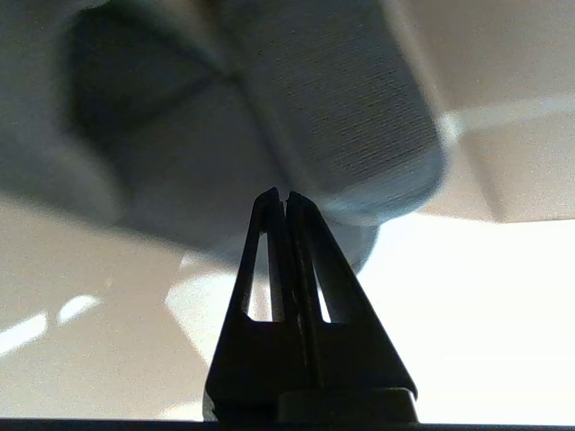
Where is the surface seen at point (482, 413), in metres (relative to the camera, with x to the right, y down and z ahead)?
(0.157, 0.161, 0.325)

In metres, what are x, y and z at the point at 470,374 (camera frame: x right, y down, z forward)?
(0.146, 0.128, 0.323)

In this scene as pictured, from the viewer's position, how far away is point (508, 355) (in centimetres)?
34.1

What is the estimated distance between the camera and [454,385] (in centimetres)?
31.6

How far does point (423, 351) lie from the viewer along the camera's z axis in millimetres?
304

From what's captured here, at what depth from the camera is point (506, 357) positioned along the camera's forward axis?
34.0 centimetres

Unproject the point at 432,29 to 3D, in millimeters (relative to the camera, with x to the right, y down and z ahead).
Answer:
(79, -102, 218)

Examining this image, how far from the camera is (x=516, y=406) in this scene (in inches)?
13.44

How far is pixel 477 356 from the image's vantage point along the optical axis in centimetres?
32.7

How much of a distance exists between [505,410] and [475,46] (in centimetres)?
29.1

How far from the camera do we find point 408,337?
0.296 metres

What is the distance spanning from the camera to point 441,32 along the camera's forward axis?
0.715ft

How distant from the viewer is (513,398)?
341mm
